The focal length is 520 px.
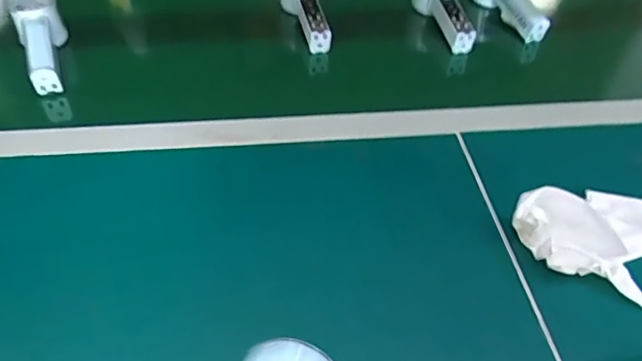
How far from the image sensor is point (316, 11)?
2.349 ft

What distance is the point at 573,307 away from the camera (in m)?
0.48

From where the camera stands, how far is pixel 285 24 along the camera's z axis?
81.6 cm

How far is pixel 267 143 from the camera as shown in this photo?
1.843 feet

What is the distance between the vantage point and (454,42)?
0.72m

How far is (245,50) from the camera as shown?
46.30 inches

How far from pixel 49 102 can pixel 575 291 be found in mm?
613

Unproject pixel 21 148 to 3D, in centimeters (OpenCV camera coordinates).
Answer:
(-32.9, -3.4, 56.0)

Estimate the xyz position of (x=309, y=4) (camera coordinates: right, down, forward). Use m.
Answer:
(-0.017, -0.240, 0.727)

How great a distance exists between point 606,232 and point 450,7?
0.41 m

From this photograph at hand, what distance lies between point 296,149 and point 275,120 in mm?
67

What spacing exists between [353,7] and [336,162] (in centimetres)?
43.5

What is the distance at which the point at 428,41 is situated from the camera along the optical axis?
0.82m

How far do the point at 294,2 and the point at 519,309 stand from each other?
0.51 meters

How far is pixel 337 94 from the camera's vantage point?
964mm

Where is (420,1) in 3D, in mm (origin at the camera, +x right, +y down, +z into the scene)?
(146, -262, 785)

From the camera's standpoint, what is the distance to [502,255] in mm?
487
